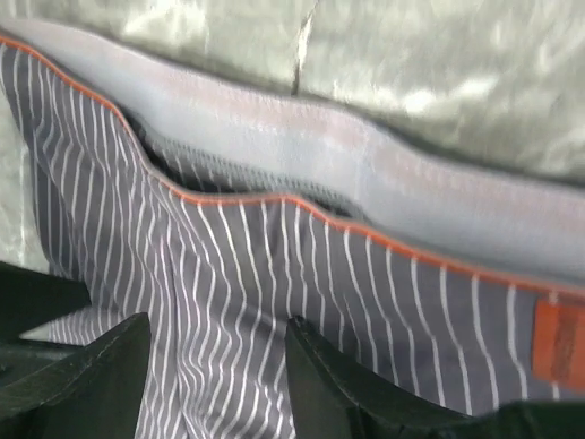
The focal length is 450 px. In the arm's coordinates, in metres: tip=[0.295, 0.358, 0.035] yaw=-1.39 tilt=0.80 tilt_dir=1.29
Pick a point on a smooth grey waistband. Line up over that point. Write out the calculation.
Smooth grey waistband: pixel (510, 223)
Spot straight below the gripper: (240, 308)
Error right in the image ≈ 0.070 m
Error up in the image ≈ 0.055 m
Image right, in the arm's axes = (cos(yaw), sin(yaw)) = (cos(-1.39), sin(-1.39)) = (0.180, -0.984)
Image up, in the arm's axes = (-sin(yaw), cos(yaw)) = (0.984, 0.180)
Move = error right × image right + error up × image up = 0.070 × (0.180, -0.984) + 0.055 × (0.984, 0.180) = (0.067, -0.059) m
New position = tip + move = (0.295, 0.358) + (0.067, -0.059) = (0.362, 0.299) m
Length of the move = √(0.067² + (-0.059)²) = 0.089 m
Lined up to begin with (within 0.02 m)? 0.089 ≥ 0.02, so no
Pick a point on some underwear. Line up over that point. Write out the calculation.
Underwear: pixel (224, 226)
Spot straight below the gripper: (240, 308)
Error right in the image ≈ -0.004 m
Error up in the image ≈ 0.031 m
Image right, in the arm's axes = (cos(yaw), sin(yaw)) = (cos(-1.39), sin(-1.39)) = (0.180, -0.984)
Image up, in the arm's axes = (-sin(yaw), cos(yaw)) = (0.984, 0.180)
Move = error right × image right + error up × image up = -0.004 × (0.180, -0.984) + 0.031 × (0.984, 0.180) = (0.030, 0.010) m
New position = tip + move = (0.295, 0.358) + (0.030, 0.010) = (0.325, 0.368) m
Length of the move = √(0.030² + 0.010²) = 0.032 m
Lined up to begin with (within 0.02 m)? 0.032 ≥ 0.02, so no
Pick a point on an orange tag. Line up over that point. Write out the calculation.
Orange tag: pixel (558, 342)
Spot straight below the gripper: (240, 308)
Error right in the image ≈ 0.086 m
Error up in the image ≈ 0.035 m, ignoring height (the point only appears below the landing spot because of the viewpoint)
Image right, in the arm's axes = (cos(yaw), sin(yaw)) = (cos(-1.39), sin(-1.39)) = (0.180, -0.984)
Image up, in the arm's axes = (-sin(yaw), cos(yaw)) = (0.984, 0.180)
Move = error right × image right + error up × image up = 0.086 × (0.180, -0.984) + 0.035 × (0.984, 0.180) = (0.050, -0.078) m
New position = tip + move = (0.295, 0.358) + (0.050, -0.078) = (0.345, 0.280) m
Length of the move = √(0.050² + (-0.078)²) = 0.093 m
Lined up to begin with (within 0.02 m)? 0.093 ≥ 0.02, so no
